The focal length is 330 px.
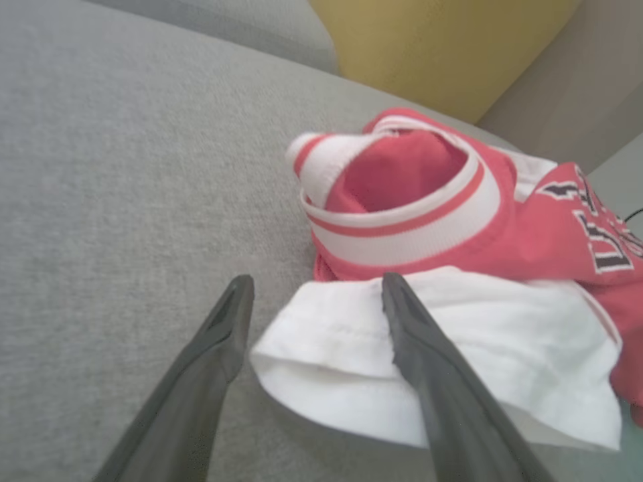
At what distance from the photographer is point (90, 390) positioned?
0.082 m

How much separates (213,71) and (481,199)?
0.182 metres

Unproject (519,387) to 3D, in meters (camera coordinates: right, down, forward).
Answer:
(0.057, 0.042, 0.092)

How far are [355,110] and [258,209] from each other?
165 mm

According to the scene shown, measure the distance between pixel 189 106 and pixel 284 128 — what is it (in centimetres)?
5.4

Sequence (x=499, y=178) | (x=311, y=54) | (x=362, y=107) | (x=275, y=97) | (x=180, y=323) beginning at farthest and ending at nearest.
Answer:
(x=311, y=54)
(x=362, y=107)
(x=275, y=97)
(x=499, y=178)
(x=180, y=323)

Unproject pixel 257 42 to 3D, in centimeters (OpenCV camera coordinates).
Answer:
(-8.4, -26.2, 43.8)

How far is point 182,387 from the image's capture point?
0.065 meters

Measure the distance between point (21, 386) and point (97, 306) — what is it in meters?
0.026

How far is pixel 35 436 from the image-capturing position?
0.234 feet

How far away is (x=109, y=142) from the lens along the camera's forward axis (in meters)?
0.132

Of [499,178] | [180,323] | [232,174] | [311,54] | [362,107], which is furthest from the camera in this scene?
[311,54]

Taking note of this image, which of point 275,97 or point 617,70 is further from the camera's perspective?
point 617,70

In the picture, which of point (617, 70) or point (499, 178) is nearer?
point (499, 178)

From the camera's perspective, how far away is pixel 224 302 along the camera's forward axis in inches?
3.56

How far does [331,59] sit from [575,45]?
0.434 m

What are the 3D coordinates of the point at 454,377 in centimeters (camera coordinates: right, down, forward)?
(2.8, 2.9, 6.8)

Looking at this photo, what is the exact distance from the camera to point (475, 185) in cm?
11.4

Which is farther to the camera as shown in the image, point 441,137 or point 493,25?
point 493,25

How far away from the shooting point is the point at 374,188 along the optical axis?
0.393 ft

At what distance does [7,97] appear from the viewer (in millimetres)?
124

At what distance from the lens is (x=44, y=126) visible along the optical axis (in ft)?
0.403

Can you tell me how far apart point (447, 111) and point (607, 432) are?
628 mm
